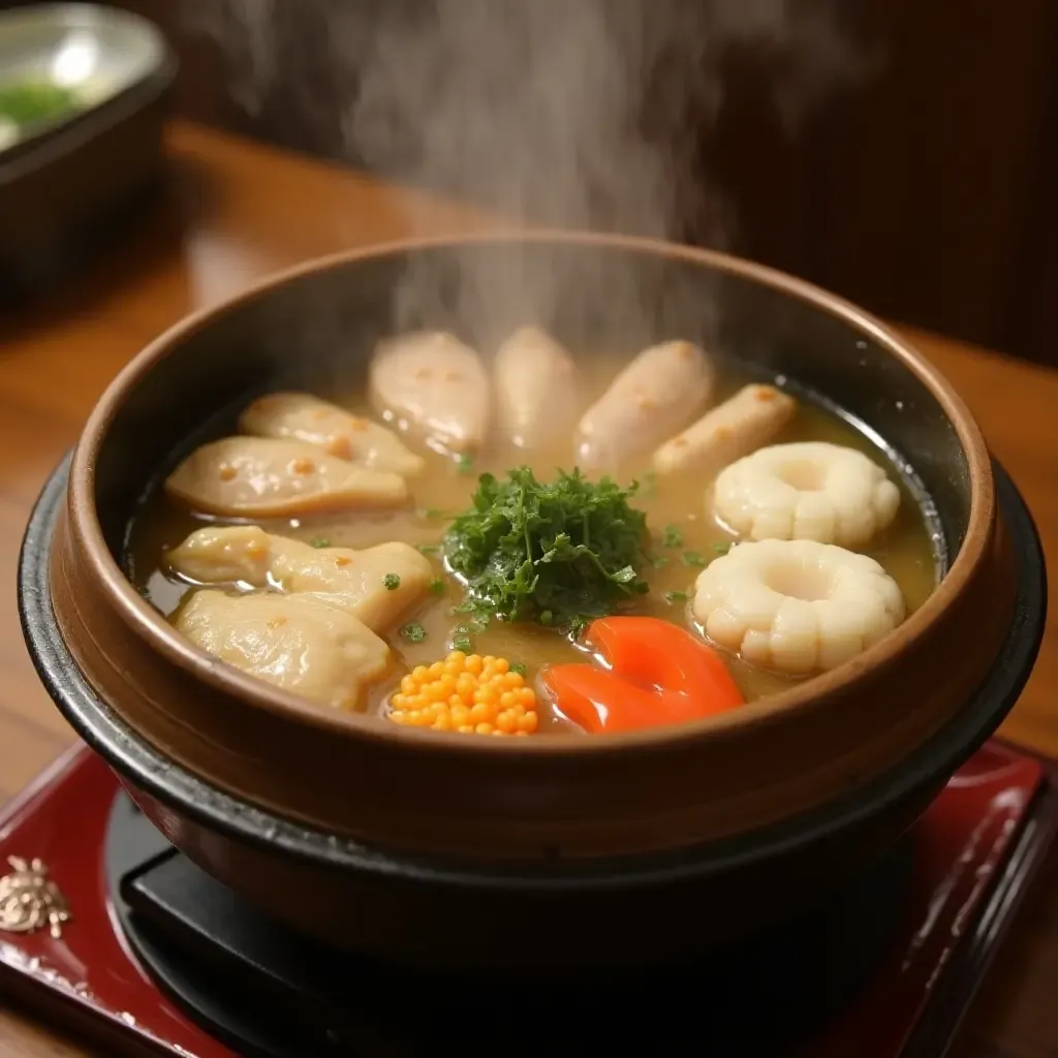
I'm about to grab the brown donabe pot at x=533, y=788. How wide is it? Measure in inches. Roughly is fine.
My estimate is 10 in.
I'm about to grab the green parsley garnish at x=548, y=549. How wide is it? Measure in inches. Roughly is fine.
My estimate is 2 in.
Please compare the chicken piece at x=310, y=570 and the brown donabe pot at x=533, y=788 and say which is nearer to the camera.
It looks like the brown donabe pot is nearer.
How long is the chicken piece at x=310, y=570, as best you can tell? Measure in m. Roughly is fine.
It's about 0.08 m long.
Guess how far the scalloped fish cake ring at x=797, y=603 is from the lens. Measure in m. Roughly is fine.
Approximately 0.56 m.
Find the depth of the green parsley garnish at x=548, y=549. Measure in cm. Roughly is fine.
The camera is 57 cm from the green parsley garnish at x=548, y=549.
